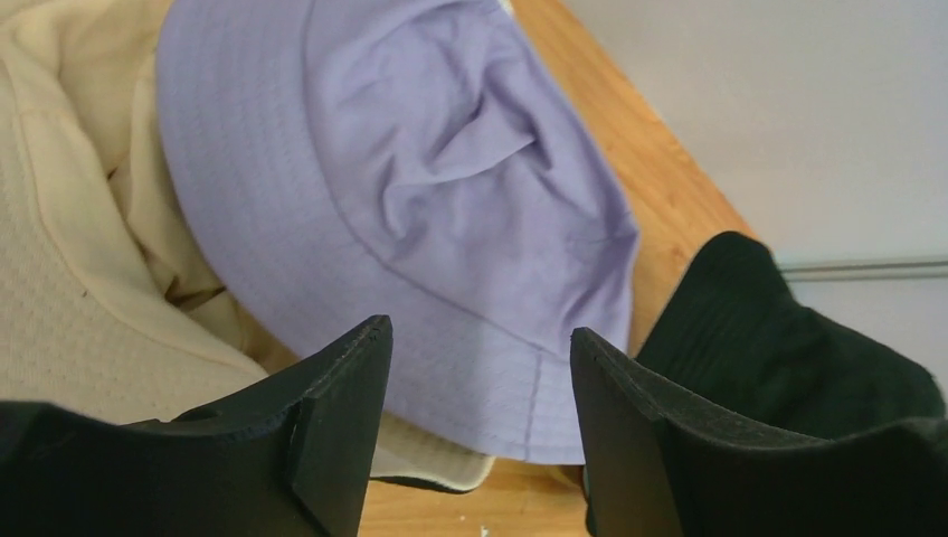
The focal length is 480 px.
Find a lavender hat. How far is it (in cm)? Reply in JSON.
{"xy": [396, 187], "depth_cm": 19.9}
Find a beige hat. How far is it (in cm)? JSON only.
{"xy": [133, 340], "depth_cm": 16.3}
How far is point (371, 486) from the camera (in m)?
0.298
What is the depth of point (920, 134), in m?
0.530
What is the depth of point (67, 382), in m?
0.142
